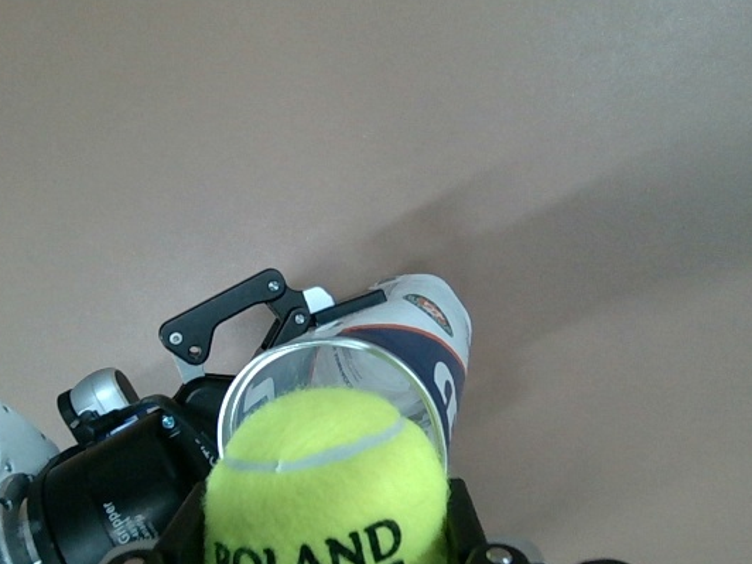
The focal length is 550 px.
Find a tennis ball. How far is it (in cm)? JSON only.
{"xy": [327, 488], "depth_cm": 11.9}
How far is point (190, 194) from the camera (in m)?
0.40
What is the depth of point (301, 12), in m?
0.35
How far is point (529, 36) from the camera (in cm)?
31.8
